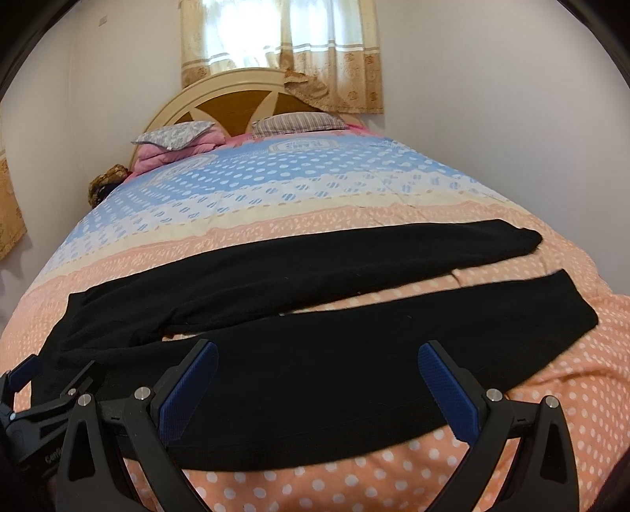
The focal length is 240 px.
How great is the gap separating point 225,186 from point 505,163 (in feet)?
4.446

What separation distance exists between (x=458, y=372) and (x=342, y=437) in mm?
110

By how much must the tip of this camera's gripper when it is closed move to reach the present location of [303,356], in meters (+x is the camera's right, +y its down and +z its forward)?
(-0.012, 0.032, 0.058)

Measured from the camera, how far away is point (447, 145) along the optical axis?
1308 mm

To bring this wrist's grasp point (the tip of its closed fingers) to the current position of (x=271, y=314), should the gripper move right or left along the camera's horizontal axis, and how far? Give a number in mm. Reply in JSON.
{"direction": "left", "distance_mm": 44}

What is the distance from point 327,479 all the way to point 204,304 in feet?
0.654

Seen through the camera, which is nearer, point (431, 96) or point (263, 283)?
point (263, 283)

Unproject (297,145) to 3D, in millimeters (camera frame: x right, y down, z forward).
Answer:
(-85, -552, 952)

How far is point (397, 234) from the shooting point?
0.315 meters

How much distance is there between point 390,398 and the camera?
16.0 cm

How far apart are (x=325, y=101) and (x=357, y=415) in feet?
5.926

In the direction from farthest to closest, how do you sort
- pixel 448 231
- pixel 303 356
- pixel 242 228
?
pixel 242 228 > pixel 448 231 > pixel 303 356

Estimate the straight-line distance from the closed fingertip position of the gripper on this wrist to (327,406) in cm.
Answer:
7.0

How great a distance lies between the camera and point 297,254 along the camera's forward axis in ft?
0.988

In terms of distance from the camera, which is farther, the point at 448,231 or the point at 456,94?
the point at 456,94

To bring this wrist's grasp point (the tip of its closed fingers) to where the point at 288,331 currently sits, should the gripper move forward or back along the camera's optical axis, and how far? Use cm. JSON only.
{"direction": "forward", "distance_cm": 7.4}

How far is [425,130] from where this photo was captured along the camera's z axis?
57.50 inches

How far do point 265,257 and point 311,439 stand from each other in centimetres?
22.1

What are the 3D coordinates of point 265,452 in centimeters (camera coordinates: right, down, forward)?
(-3.8, 13.1, 13.7)

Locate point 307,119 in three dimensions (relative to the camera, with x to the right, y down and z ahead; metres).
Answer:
(-0.062, -0.948, 1.289)

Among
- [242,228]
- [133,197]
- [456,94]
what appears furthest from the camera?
[456,94]

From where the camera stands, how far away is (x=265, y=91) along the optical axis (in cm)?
129.9

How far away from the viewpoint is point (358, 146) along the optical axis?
87.7 cm

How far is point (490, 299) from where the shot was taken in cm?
21.0

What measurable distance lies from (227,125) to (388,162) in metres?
1.300

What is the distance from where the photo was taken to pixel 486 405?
5.6 cm

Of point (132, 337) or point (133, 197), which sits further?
point (133, 197)
